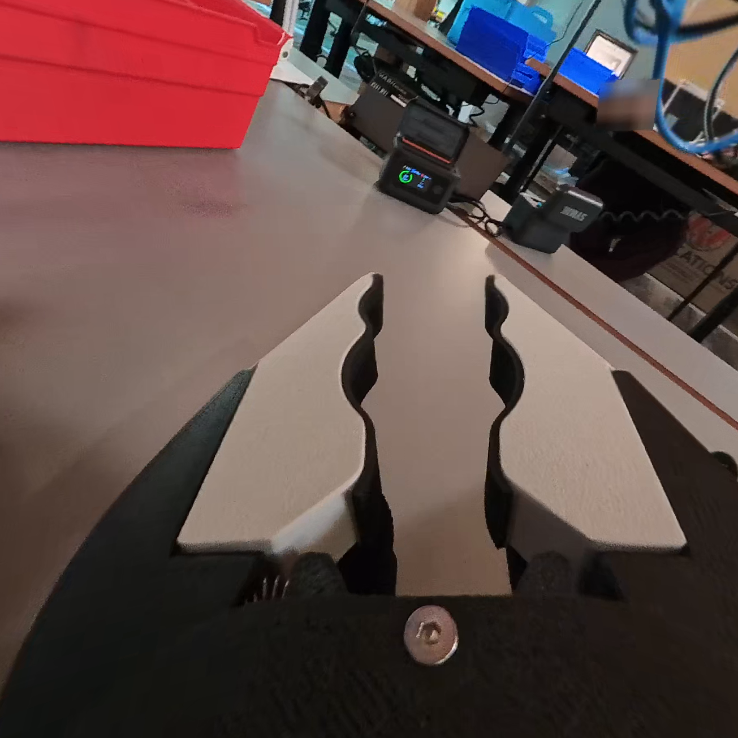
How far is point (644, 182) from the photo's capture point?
1465 mm

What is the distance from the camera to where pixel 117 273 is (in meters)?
0.25

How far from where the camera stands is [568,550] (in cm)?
6.4

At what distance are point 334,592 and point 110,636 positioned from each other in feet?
0.09

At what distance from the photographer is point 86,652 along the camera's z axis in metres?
0.06

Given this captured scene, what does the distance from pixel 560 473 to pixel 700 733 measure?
3.3 centimetres

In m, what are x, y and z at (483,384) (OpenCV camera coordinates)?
(0.080, 0.009, 0.300)

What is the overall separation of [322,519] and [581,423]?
0.05 m

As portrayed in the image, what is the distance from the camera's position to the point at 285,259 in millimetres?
313

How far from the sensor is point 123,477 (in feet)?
0.60

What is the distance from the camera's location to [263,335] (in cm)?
25.6

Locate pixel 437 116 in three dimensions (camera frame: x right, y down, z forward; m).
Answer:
(0.077, -0.275, 0.458)

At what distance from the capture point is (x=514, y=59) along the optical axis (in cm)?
153.5

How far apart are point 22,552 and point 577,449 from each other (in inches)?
6.40

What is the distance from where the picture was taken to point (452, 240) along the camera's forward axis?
0.45m

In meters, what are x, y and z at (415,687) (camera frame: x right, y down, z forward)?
(0.006, 0.032, 0.050)
